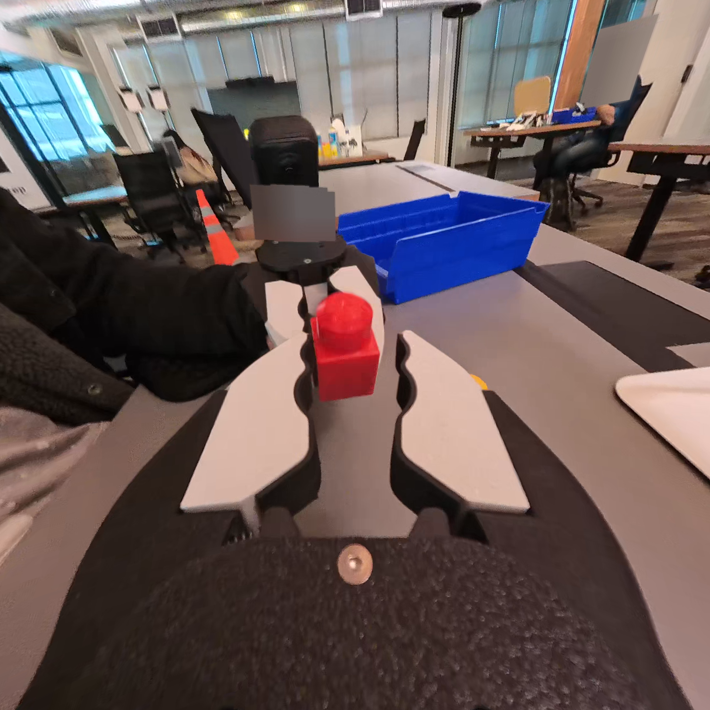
If you measured from the camera, would the point at (568,200) or the point at (372,527) be closer? -> The point at (372,527).
Please tell me the depth of the point at (30,320) as seen from the camera. -> 288 mm.
whats closer to the camera the point at (509,328) or the point at (460,467) -> The point at (460,467).
Tell me how far into the scene the point at (227,468) sits, measured from the camera. -> 69 mm.
Let me know the depth of the point at (127,19). -> 4495 mm.
